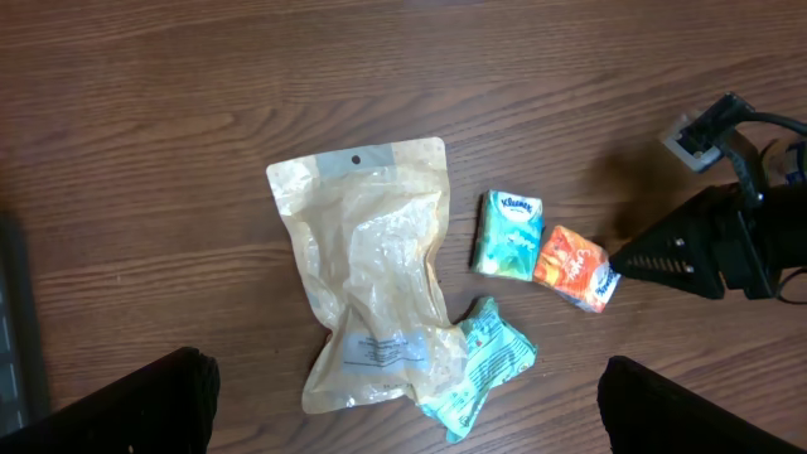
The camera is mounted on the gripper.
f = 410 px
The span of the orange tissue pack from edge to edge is 7.4 cm.
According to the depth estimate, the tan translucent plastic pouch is 34.1 cm from the camera.
